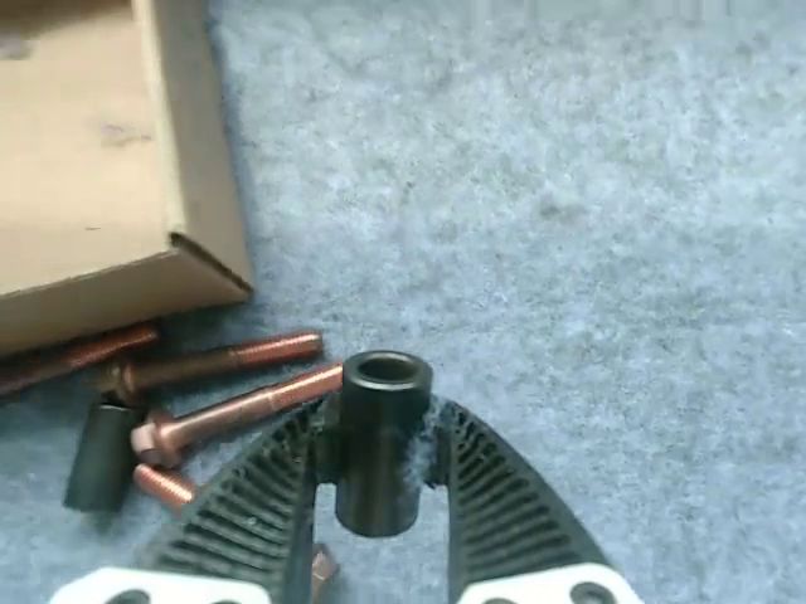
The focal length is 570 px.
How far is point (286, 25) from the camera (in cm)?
22.9
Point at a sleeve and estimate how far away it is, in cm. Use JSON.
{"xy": [377, 486], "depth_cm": 11.3}
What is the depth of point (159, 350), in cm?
20.4
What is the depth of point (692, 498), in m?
0.176
